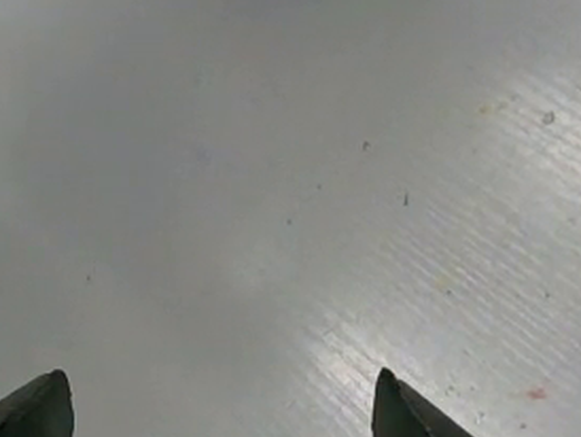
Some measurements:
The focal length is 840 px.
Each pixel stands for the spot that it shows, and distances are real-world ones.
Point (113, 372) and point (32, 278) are 6.9cm apart.
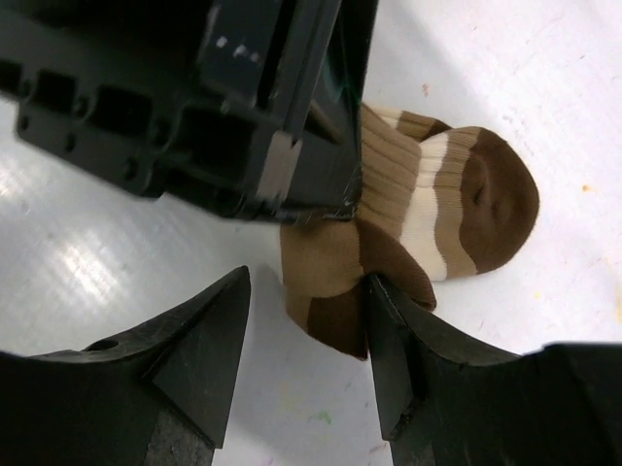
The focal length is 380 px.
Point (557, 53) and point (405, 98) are 9.8cm apart.
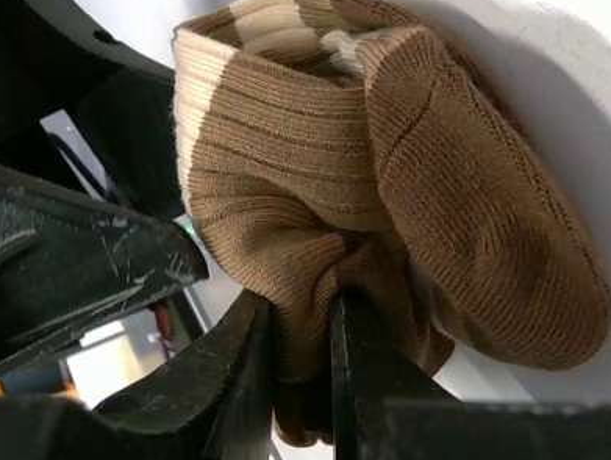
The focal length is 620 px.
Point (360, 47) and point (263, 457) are 7.2cm apart.
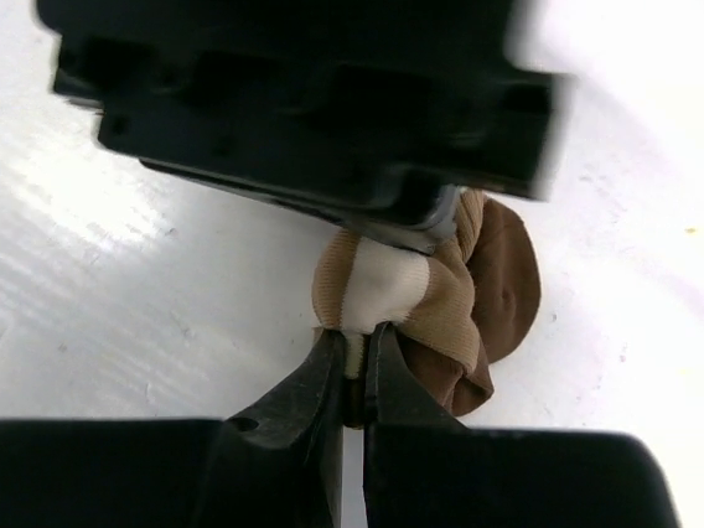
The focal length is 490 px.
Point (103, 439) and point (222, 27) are 5.4cm apart.
